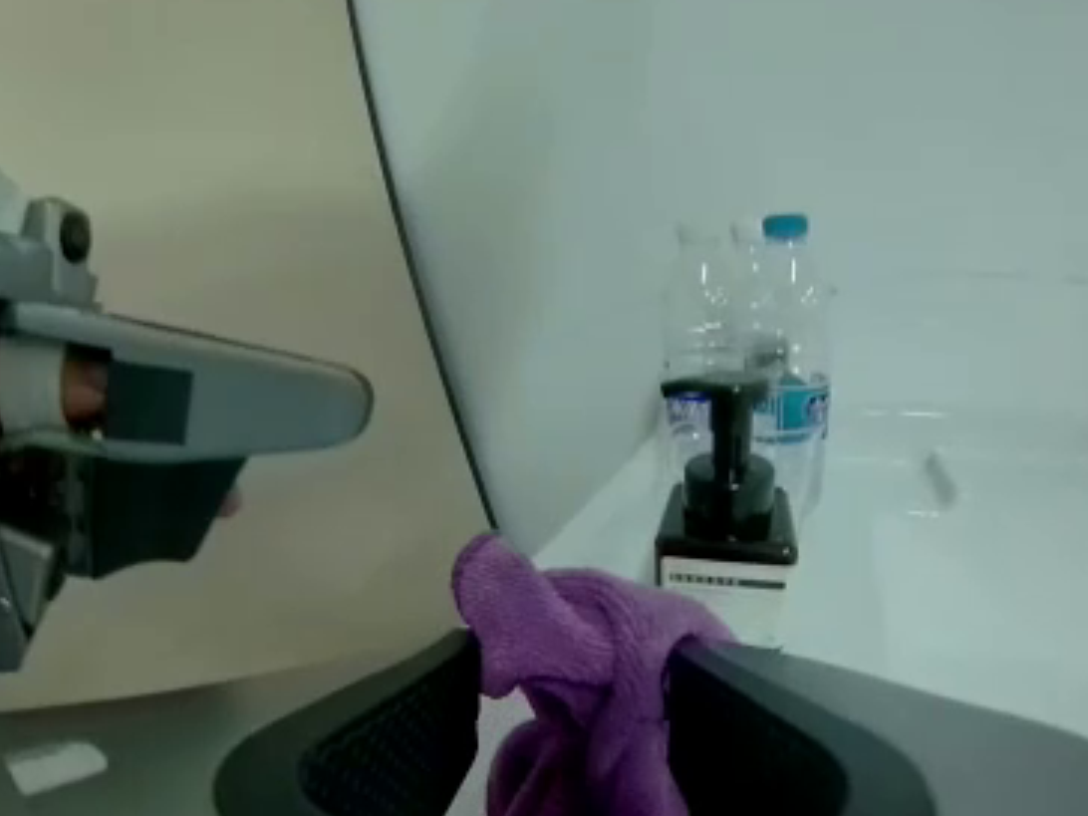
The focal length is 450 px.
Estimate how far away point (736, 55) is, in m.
0.363
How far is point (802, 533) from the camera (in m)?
0.314
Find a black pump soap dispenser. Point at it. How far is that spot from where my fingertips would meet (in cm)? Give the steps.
Where the fingertips would meet: at (558, 635), depth ≈ 10.7 cm
Black pump soap dispenser: at (727, 536), depth ≈ 20.2 cm
Forward = object depth − fingertip depth = 20.2 − 10.7 = 9.5 cm
Right of the fingertips ≈ 7.3 cm
Down from the fingertips ≈ 0.0 cm
Distance = √(forward² + right² + down²) = √(9.5² + 7.3² + 0.0²) = 12.0 cm
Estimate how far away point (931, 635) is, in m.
0.204
